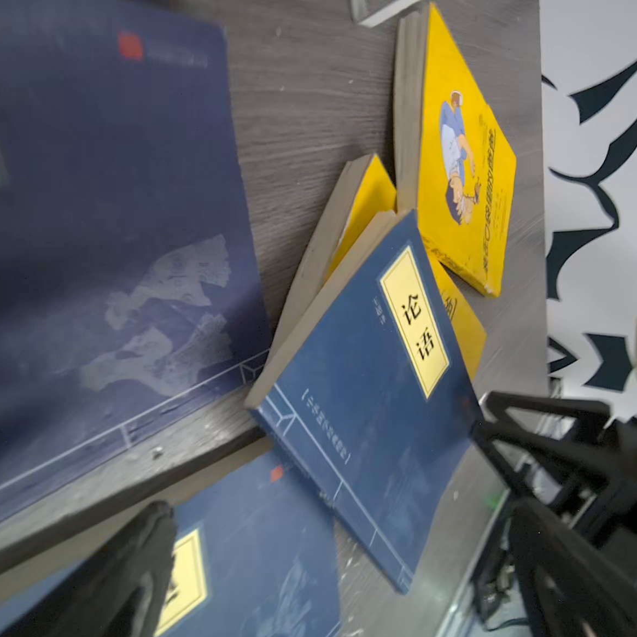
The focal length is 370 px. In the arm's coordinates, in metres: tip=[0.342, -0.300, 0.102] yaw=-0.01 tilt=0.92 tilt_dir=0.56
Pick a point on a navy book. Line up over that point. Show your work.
Navy book: at (33, 299)
Spot straight below the gripper: (183, 443)
Offset right in the picture ≈ -0.049 m
Offset up in the picture ≈ 0.055 m
Picture right, in the arm's axes = (cos(yaw), sin(yaw)) = (cos(-0.01), sin(-0.01)) = (1.000, -0.010)
Picture up, in the arm's axes = (-sin(yaw), cos(yaw)) = (0.010, 1.000)
Move = offset right × picture right + offset up × picture up = -0.049 × (1.000, -0.010) + 0.055 × (0.010, 1.000) = (-0.048, 0.055) m
Target = tip + move = (0.342, -0.300) + (-0.048, 0.055) = (0.294, -0.245) m
Length of the move = √((-0.048)² + 0.055²) = 0.073 m
Lined up to begin with (within 0.02 m)? 0.073 ≥ 0.02, so no
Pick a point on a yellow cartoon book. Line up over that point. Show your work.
Yellow cartoon book: at (455, 158)
Spot straight below the gripper: (183, 443)
Offset right in the picture ≈ 0.198 m
Offset up in the picture ≈ 0.156 m
Picture right, in the arm's axes = (cos(yaw), sin(yaw)) = (cos(-0.01), sin(-0.01)) = (1.000, -0.010)
Picture up, in the arm's axes = (-sin(yaw), cos(yaw)) = (0.010, 1.000)
Move = offset right × picture right + offset up × picture up = 0.198 × (1.000, -0.010) + 0.156 × (0.010, 1.000) = (0.200, 0.154) m
Target = tip + move = (0.342, -0.300) + (0.200, 0.154) = (0.542, -0.146) m
Length of the move = √(0.200² + 0.154²) = 0.252 m
Lined up to begin with (within 0.02 m)? 0.252 ≥ 0.02, so no
